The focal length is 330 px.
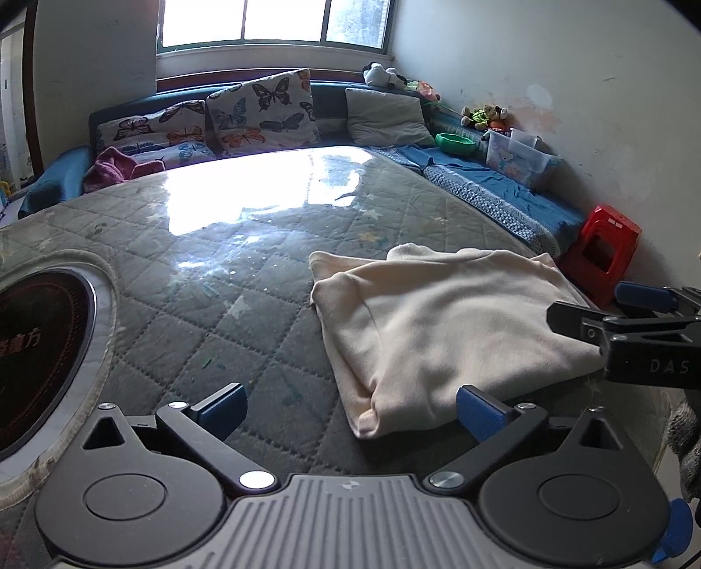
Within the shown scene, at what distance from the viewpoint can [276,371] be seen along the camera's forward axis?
0.207 metres

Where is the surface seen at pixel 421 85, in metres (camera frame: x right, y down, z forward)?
(0.560, -1.780, 2.101)

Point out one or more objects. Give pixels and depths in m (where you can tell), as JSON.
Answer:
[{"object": "cream garment", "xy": [443, 332], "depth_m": 0.222}, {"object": "red plastic stool", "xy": [603, 251], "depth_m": 1.322}, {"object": "quilted table", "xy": [246, 280], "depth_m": 0.272}, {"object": "round dark induction cooker", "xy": [39, 350]}]

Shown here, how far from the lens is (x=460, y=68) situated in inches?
74.39

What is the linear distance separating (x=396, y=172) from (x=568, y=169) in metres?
1.735

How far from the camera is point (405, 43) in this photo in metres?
2.181

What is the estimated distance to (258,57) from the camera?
1.879 metres

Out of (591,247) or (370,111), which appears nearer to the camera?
(591,247)

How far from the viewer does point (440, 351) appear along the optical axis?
8.02 inches

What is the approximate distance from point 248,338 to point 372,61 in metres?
3.124

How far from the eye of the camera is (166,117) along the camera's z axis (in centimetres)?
125.5

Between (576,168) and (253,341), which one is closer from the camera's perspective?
(253,341)

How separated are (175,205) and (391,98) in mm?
2021

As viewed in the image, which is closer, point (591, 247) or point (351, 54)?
point (591, 247)

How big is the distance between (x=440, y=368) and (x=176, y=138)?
1.738m

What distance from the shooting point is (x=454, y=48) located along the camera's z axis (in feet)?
5.998

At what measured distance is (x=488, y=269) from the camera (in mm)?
292

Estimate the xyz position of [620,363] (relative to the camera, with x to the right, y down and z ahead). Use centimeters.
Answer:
(11.7, 2.4, 10.3)
